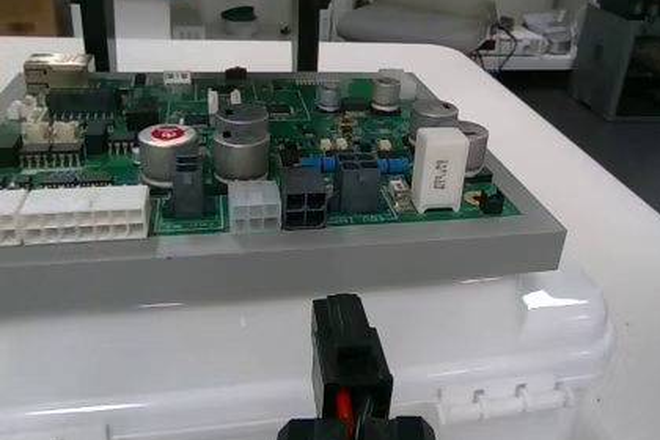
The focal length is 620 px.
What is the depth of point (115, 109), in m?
0.252
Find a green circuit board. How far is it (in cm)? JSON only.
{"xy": [297, 131], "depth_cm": 24.2}
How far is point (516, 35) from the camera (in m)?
2.880
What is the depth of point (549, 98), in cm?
290.3
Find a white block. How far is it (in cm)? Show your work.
Pixel: (440, 162)
Edges: (436, 208), (444, 128)
Apparent span = sqrt((444 - 436)^2 + (208 - 128)^2) = 80 px
Real span: about 2.4 cm
Distance = focal length * real span / apparent span = 620 * 2.4 / 80 = 18.6 cm
